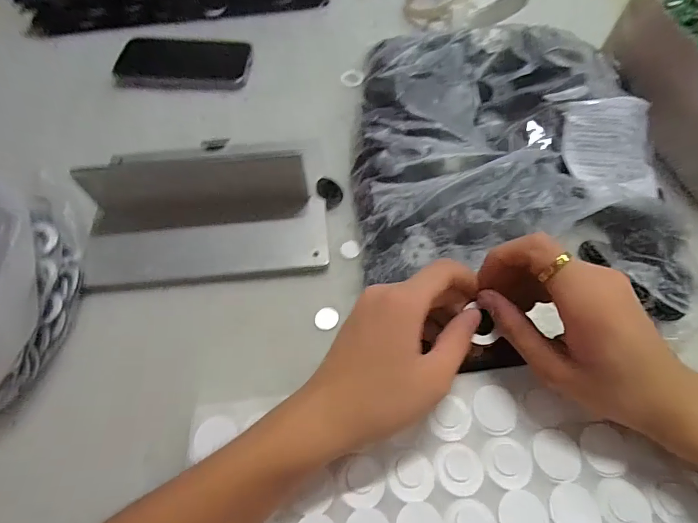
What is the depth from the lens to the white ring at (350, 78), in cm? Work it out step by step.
Edge pixels: (340, 78), (364, 78)
True span parallel to the image plane ~ 2.7 cm
Span in the image = 364 - 340 = 24 px
Focal length ~ 390 px
Distance from the camera = focal length * true span / span in the image = 390 * 2.7 / 24 = 43.9 cm
